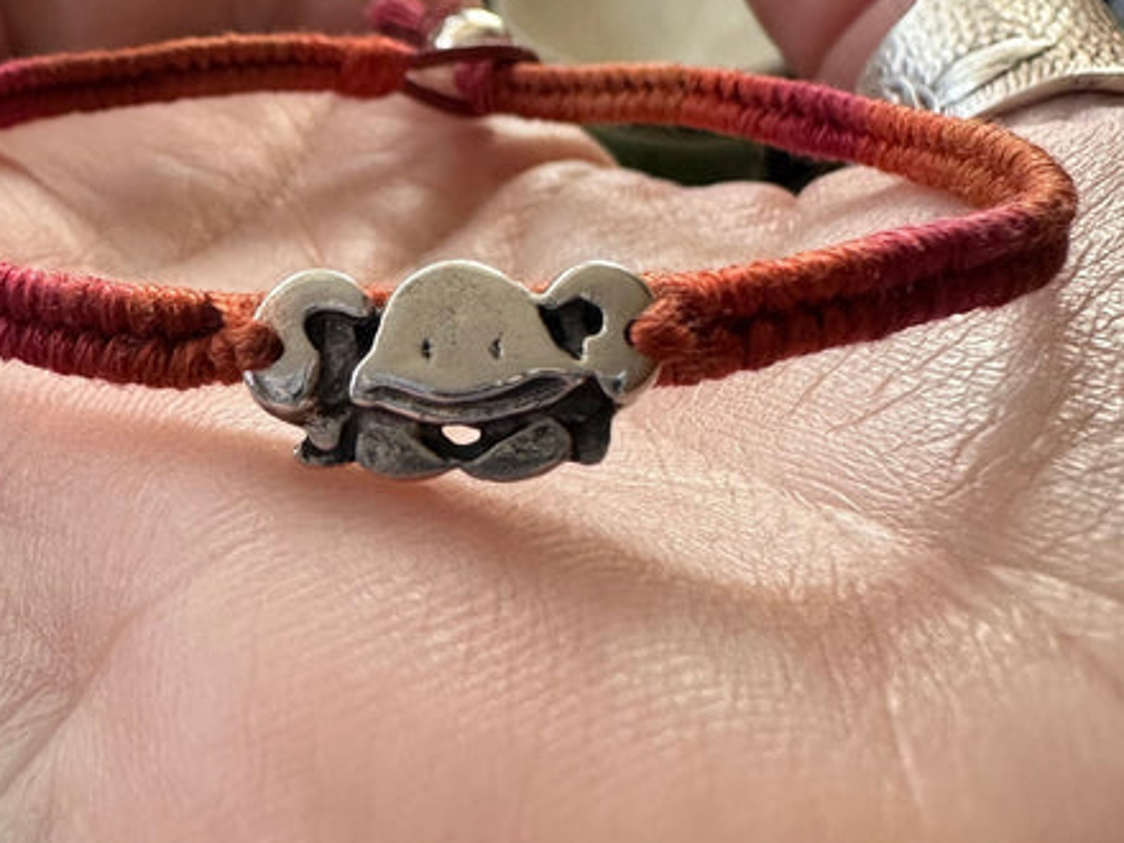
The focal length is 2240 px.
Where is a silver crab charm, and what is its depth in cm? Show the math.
Location: (455, 369)
Edge pixels: (246, 379), (655, 364)
Size in the image = sqrt((655 - 246)^2 + (379 - 364)^2) = 409 px
True size: about 2.1 cm
Distance = focal length * true size / size in the image = 2240 * 2.1 / 409 = 11.5 cm
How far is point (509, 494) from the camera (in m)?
0.119
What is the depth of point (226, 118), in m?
0.164
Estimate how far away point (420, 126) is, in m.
0.163
